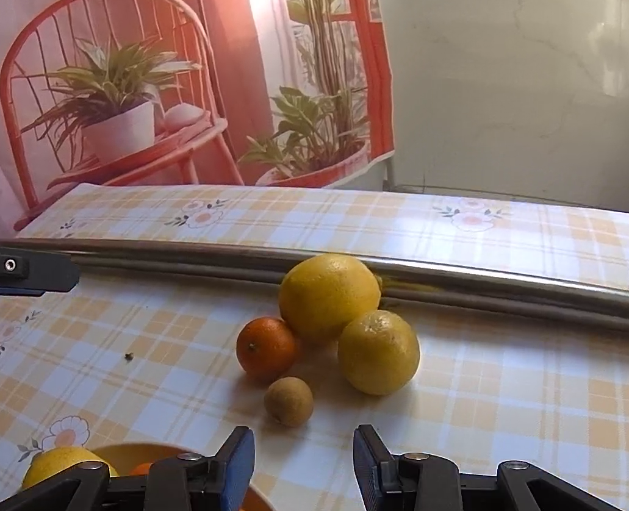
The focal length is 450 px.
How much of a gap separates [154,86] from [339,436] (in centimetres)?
75.1

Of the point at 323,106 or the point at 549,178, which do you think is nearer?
the point at 323,106

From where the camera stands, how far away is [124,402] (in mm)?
276

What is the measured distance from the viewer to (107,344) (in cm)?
32.8

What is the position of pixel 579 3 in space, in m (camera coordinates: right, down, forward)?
(0.710, -0.722, 0.952)

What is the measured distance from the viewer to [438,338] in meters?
0.28

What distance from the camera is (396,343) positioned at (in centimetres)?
23.6

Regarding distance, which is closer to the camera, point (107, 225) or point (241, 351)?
point (241, 351)

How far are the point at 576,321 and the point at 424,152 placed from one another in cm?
118.1

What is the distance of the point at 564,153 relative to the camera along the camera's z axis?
1212 millimetres

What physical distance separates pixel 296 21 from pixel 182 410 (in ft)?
2.95

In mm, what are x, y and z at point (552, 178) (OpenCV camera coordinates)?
(734, -262, 1272)

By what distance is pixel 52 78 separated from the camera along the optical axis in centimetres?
64.5

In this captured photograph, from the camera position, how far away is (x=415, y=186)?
4.616 ft

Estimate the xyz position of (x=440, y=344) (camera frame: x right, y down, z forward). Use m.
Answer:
(0.080, 0.055, 0.278)

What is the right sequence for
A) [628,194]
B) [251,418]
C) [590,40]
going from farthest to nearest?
[628,194], [590,40], [251,418]

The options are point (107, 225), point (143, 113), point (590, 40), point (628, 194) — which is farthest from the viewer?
point (628, 194)

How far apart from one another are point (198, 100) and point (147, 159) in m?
0.15

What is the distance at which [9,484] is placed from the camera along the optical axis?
225 millimetres

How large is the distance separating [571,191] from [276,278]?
1.27m

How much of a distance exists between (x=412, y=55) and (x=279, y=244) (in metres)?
1.04

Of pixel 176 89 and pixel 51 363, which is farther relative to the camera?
pixel 176 89

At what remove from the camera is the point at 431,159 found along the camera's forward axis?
1.38 meters
